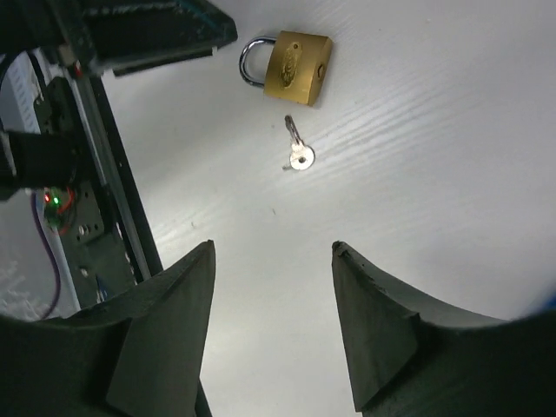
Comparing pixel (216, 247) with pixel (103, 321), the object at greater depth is pixel (216, 247).
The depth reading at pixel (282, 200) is 0.272 m.
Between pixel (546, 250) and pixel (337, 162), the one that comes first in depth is pixel (546, 250).
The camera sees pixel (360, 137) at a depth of 0.237 m.
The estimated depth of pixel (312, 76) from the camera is 0.234 m.
